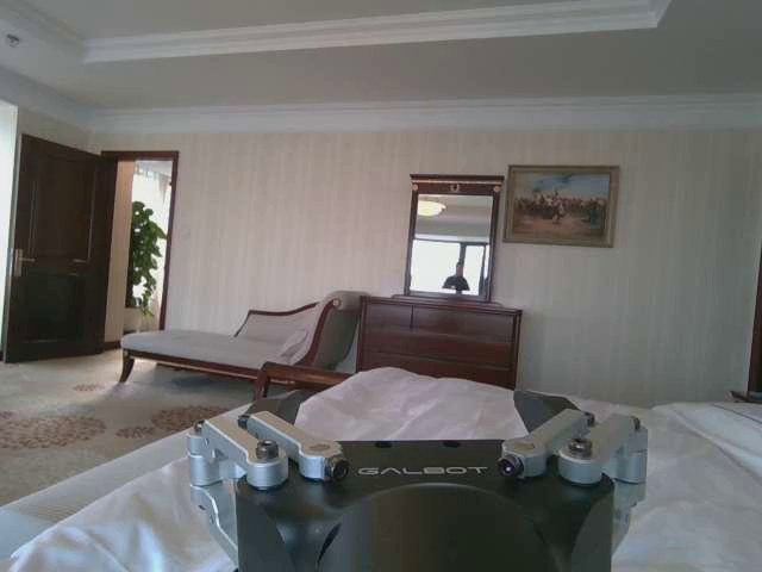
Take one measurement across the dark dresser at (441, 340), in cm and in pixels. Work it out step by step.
Actual span ~ 110.4 cm
Edges: (360, 333), (518, 347)
Span in the image = sqrt((518 - 360)**2 + (347 - 333)**2) = 159 px
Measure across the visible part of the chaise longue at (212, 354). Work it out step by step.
Actual span ~ 187.0 cm
Edges: (121, 373), (354, 325)
Span in the image = sqrt((354 - 121)**2 + (373 - 325)**2) = 238 px
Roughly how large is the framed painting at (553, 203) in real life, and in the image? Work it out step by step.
Actual span ~ 76.4 cm
Edges: (506, 201), (615, 207)
Span in the image = sqrt((615 - 506)**2 + (207 - 201)**2) = 109 px
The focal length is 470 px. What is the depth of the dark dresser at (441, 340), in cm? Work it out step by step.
Depth = focal length * actual span / span in the image = 470 * 110.4 / 159 = 326.3 cm
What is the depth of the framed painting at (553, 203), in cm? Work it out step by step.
Depth = focal length * actual span / span in the image = 470 * 76.4 / 109 = 329.4 cm
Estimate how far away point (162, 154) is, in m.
4.351
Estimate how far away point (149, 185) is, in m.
4.656
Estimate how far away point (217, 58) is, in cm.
324.1
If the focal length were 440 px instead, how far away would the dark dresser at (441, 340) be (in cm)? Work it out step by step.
Depth = focal length * actual span / span in the image = 440 * 110.4 / 159 = 305.5 cm
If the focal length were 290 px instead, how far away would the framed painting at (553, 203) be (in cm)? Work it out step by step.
Depth = focal length * actual span / span in the image = 290 * 76.4 / 109 = 203.3 cm
